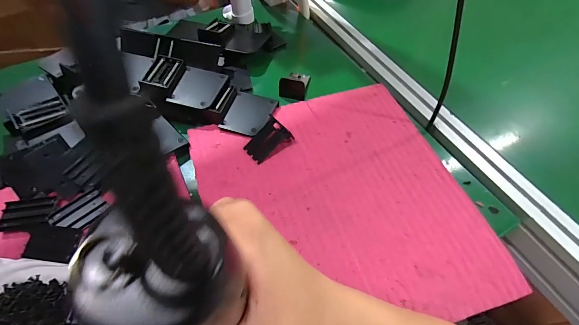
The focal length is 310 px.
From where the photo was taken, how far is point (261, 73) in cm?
50.3

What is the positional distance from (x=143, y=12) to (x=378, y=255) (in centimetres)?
110.3

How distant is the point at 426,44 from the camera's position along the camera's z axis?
22.66 inches

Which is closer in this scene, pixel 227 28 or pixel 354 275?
pixel 354 275

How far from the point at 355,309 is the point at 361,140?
0.876 feet

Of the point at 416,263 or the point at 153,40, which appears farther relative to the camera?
the point at 153,40

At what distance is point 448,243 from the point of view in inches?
13.22

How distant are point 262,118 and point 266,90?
8.1 centimetres

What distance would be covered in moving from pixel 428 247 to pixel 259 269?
26.2 cm

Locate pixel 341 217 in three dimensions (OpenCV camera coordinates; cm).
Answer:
(5.9, 6.2, 35.2)

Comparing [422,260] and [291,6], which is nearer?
[422,260]

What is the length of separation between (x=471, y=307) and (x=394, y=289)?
0.255 feet

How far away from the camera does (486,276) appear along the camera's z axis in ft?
1.054

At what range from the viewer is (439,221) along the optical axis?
1.150 ft

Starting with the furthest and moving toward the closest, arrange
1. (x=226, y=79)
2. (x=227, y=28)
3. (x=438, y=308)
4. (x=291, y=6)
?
1. (x=291, y=6)
2. (x=227, y=28)
3. (x=226, y=79)
4. (x=438, y=308)

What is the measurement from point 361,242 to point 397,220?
0.051m

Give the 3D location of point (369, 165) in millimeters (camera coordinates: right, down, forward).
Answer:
(100, 4, 392)

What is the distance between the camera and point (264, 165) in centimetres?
39.1

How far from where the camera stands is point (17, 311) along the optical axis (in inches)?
10.99

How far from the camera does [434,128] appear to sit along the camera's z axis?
442 mm

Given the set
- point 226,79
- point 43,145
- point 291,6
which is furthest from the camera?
point 291,6

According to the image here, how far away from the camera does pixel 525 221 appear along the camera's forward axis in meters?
0.370

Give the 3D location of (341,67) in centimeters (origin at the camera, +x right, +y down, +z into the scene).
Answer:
(8.8, -16.0, 52.0)
